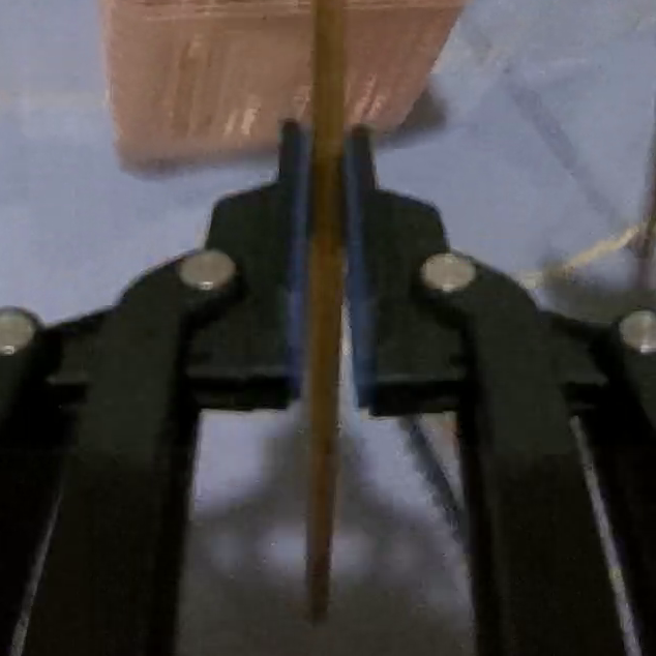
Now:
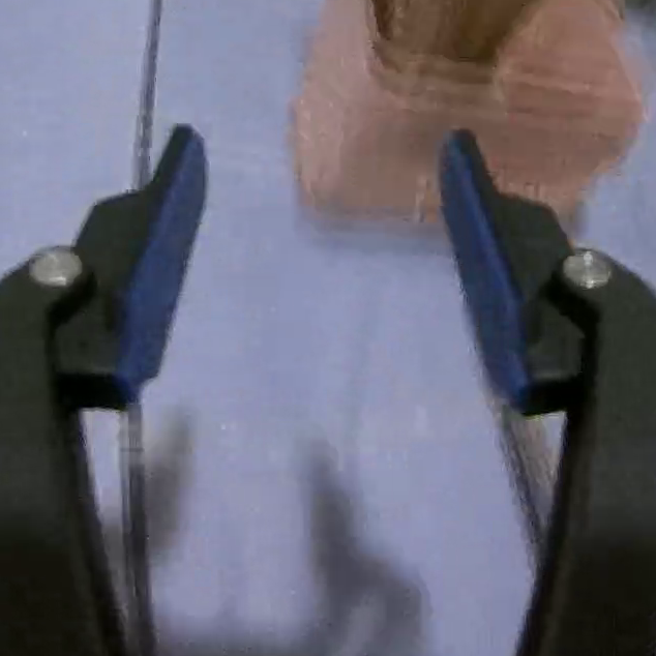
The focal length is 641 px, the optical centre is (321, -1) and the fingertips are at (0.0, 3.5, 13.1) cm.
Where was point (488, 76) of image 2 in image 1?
out of view
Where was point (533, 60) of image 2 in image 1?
out of view
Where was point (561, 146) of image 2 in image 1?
[393, 35]
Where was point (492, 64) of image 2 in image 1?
out of view
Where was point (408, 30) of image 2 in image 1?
out of view
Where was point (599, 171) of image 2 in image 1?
[446, 52]
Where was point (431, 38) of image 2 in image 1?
out of view
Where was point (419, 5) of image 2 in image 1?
out of view
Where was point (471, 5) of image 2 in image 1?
out of view
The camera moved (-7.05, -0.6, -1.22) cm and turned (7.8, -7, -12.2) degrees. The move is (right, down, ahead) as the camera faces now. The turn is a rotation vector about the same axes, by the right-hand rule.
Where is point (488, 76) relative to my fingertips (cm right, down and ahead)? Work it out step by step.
Same point in image 1: out of view, so can't triangulate
Depth by eye ≈ 31.0 cm
Right of the camera ≈ 8.4 cm
Down from the camera ≈ 3.8 cm
Offset = (right, down, depth) − fingertips = (8.4, 3.8, 31.0) − (0.0, 3.5, 13.1) = (8.4, 0.3, 17.9) cm
Between the fingers? no
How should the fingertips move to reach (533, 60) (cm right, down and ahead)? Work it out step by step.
Same point in image 1: out of view, so can't triangulate
Depth by eye ≈ 36.2 cm
Right of the camera ≈ 12.5 cm
Down from the camera ≈ 3.6 cm
Offset = (right, down, depth) − fingertips = (12.5, 3.6, 36.2) − (0.0, 3.5, 13.1) = (12.5, 0.1, 23.1) cm
Between the fingers? no
